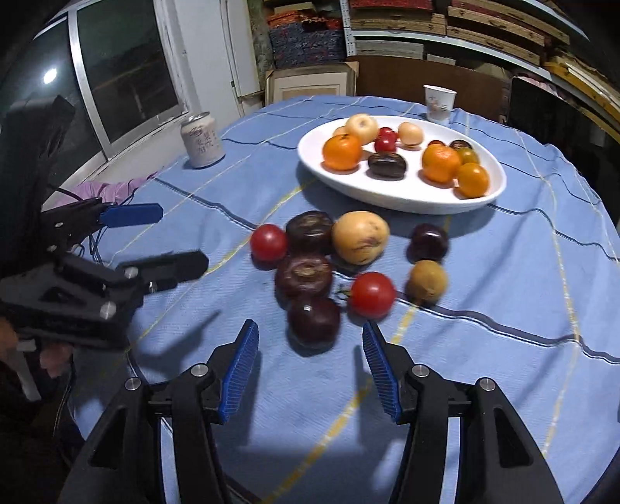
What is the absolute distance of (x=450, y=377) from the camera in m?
0.116

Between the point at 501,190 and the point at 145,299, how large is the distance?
35.9cm

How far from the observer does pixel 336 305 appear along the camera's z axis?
0.135 metres

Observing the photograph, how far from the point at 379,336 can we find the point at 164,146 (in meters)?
1.437

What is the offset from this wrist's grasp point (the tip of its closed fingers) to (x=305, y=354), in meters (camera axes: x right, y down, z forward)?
(-0.005, 0.020, 0.012)

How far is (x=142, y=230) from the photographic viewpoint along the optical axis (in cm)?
26.2

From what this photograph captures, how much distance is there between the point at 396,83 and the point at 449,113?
903mm

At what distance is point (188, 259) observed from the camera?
11.9 cm

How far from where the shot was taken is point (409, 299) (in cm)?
15.8

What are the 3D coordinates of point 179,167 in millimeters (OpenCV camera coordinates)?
(-252, -184, 377)

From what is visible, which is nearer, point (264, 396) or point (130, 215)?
point (264, 396)

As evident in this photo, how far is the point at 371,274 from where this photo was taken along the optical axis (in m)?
0.146

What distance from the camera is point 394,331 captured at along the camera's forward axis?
0.144m

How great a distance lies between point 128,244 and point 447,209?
36.4 cm

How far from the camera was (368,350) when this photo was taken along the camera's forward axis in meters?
0.111

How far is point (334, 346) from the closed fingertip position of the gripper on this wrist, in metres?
0.024

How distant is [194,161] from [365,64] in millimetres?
1255

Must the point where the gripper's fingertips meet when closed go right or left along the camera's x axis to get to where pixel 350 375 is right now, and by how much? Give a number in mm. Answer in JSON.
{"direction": "right", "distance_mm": 22}

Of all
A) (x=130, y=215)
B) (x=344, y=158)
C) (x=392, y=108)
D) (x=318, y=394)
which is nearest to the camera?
(x=318, y=394)

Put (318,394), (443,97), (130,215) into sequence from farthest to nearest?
(443,97) > (130,215) > (318,394)

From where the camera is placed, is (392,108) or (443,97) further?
(392,108)

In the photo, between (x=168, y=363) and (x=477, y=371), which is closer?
(x=477, y=371)

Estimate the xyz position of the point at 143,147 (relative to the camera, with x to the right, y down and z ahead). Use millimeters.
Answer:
(-897, -629, 930)

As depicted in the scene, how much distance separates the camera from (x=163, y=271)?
0.104 metres

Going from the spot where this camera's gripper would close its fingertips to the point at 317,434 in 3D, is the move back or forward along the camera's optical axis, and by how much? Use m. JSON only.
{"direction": "back", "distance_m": 0.022}

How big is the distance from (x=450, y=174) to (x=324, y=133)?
182 millimetres

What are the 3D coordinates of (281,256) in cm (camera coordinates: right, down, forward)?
(-2.3, -0.6, 18.5)
